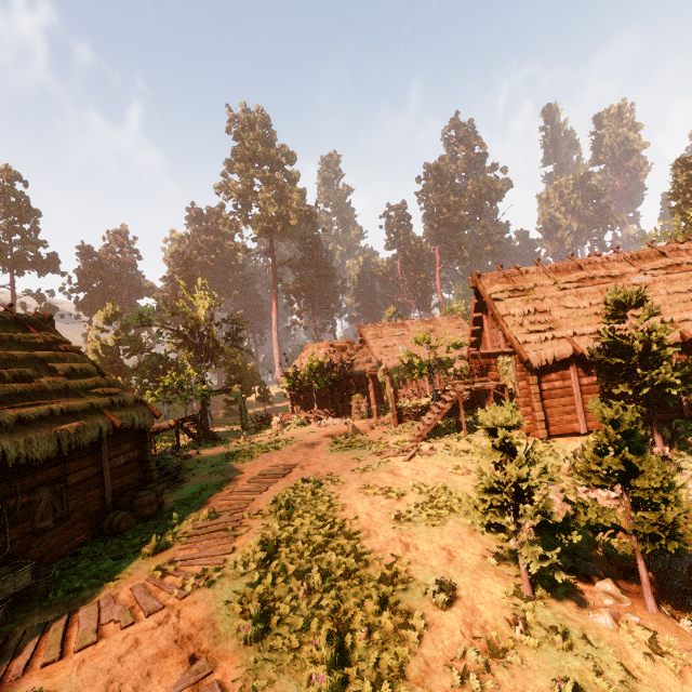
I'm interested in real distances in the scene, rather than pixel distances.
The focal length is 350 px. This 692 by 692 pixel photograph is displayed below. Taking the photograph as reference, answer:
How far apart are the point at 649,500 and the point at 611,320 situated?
325 inches

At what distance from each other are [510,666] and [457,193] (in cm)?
8561

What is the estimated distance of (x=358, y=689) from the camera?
517 centimetres

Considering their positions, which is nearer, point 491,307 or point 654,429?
point 654,429

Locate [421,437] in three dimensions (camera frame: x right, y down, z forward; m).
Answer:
(3.52, 4.28, 16.20)

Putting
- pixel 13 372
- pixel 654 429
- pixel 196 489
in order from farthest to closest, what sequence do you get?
pixel 196 489 > pixel 654 429 > pixel 13 372

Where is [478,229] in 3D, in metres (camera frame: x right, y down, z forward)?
(28.35, -24.88, 74.06)

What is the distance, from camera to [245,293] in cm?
7362

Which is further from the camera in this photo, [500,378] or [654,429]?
[500,378]

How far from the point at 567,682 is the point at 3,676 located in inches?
347

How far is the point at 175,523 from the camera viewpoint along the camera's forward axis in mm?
10758

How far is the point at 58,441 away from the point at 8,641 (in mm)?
4857

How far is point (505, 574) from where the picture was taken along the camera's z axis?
7.29m

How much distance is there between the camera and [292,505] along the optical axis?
11117mm

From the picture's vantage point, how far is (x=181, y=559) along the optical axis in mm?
8547

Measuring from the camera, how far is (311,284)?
2697 inches

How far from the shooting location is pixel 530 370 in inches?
567

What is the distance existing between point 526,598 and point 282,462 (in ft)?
37.8

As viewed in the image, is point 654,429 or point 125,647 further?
point 654,429

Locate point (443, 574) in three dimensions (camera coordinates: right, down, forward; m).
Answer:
(2.12, 4.95, 7.48)

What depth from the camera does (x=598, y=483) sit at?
6.21 m

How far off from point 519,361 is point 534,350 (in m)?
0.74

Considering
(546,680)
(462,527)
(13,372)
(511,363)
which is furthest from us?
(511,363)
